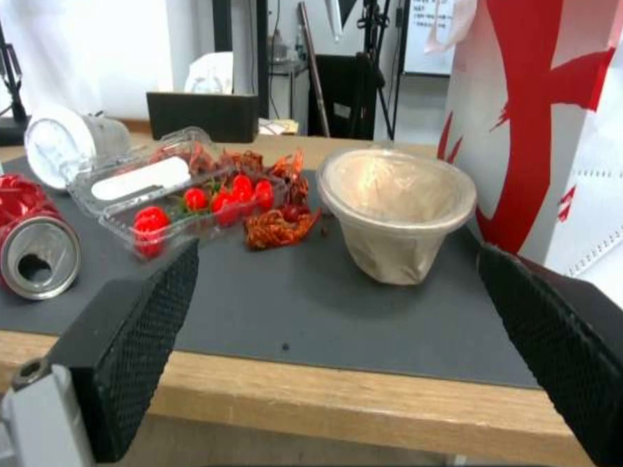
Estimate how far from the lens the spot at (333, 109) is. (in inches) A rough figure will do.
Around 109 in.
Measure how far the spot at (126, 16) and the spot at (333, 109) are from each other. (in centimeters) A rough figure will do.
Around 213 cm, point to point.
